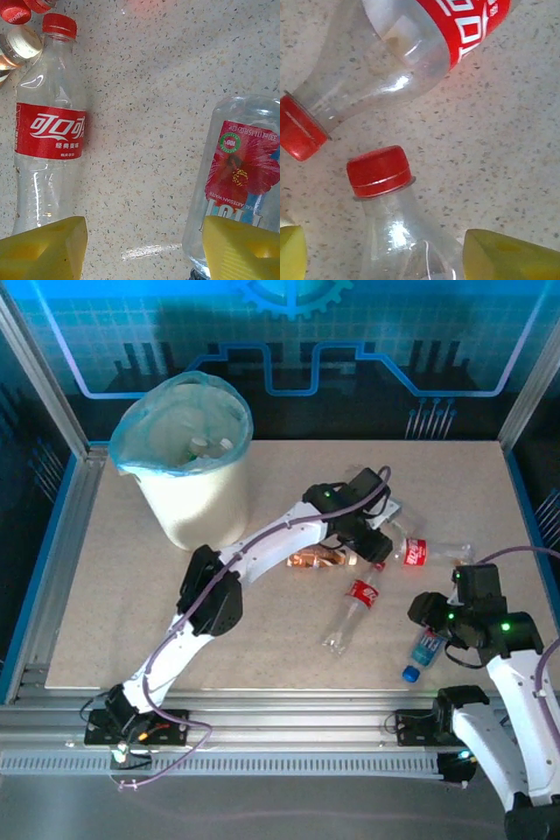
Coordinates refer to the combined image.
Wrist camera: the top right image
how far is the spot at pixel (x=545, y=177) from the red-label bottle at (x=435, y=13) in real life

Roughly 5.5 inches

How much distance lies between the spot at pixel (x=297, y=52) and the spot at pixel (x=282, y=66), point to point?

Roughly 0.5 inches

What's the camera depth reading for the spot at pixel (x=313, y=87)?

Roughly 6.0 inches

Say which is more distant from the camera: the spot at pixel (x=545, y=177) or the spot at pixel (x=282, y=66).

The spot at pixel (x=545, y=177)

